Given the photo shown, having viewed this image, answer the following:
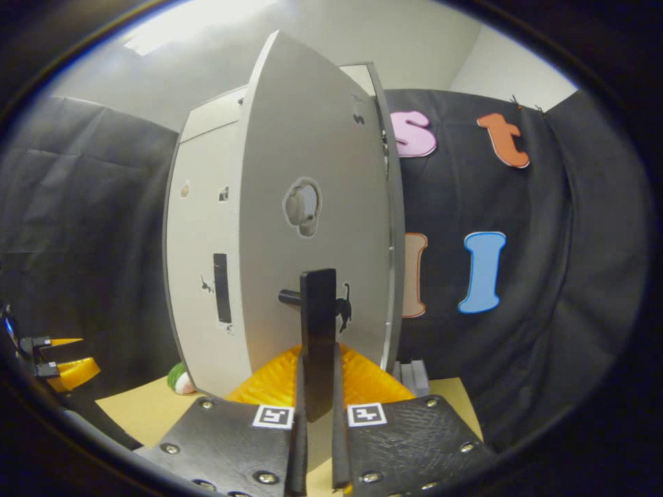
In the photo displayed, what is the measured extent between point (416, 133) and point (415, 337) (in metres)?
0.843

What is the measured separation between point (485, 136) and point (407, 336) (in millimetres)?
906

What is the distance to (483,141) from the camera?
1.946 feet

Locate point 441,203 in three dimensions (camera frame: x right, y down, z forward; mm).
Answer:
(370, -170, 665)

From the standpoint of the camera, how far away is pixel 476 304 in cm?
62.7

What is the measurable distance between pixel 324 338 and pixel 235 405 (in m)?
0.068

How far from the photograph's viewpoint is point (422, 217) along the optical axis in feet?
2.255

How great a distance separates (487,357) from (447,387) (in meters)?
0.204

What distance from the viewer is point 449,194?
65.4 centimetres

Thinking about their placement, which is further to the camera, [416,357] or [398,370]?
[416,357]

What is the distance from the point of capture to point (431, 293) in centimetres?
68.1

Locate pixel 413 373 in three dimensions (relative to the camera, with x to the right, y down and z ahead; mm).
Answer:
(227, 380, 480)

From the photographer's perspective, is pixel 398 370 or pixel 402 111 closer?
pixel 398 370

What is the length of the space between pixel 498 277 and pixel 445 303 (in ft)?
0.730

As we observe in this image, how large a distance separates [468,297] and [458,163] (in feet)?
1.734

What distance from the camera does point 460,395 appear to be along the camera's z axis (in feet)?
1.673

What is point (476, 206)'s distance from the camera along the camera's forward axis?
24.55 inches

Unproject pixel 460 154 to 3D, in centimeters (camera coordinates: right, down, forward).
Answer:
(46.8, -38.4, 63.0)

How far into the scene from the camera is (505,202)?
0.581m

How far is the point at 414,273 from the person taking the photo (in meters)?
0.698
